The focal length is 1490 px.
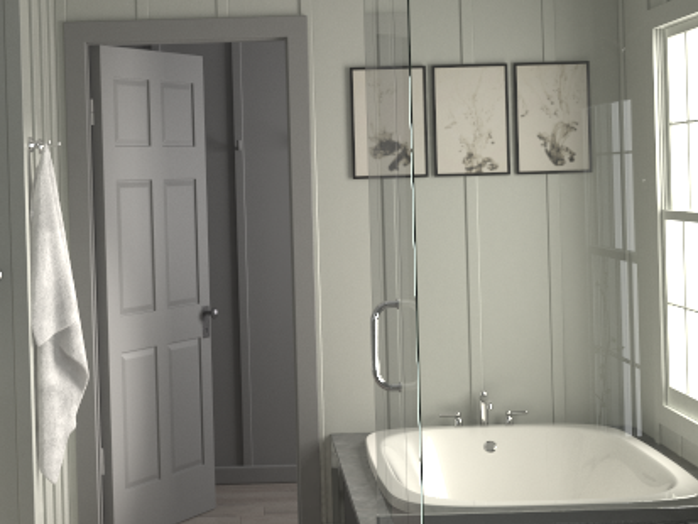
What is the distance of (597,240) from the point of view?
11.0 ft

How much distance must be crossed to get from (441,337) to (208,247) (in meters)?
4.24

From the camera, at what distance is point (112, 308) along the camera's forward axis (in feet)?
20.4

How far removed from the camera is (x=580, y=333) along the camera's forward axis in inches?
132

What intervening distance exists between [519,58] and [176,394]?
3.69 m

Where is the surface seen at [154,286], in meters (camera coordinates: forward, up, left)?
(6.51, -0.11, 0.85)

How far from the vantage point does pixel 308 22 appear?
613cm

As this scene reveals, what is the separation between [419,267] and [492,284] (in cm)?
17

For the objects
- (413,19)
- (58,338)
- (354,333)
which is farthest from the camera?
(354,333)

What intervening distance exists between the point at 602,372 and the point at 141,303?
3.38 meters

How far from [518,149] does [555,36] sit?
264 mm

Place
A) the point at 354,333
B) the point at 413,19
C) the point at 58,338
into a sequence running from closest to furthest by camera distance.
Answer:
the point at 413,19
the point at 58,338
the point at 354,333

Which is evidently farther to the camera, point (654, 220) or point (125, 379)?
point (125, 379)

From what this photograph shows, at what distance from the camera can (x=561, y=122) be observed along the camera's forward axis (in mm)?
3332

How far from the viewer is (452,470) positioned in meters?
3.36

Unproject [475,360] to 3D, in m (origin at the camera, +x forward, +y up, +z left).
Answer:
(3.35, -0.22, -0.28)

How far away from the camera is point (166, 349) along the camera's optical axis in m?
6.59

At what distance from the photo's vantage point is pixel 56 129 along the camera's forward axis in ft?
19.8

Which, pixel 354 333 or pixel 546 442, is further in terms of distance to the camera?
pixel 354 333

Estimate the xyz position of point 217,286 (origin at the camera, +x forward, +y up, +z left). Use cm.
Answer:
(749, -12, 66)

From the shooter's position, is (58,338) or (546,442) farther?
(58,338)

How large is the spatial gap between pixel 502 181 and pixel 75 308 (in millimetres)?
2361

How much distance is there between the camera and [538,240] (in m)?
3.34
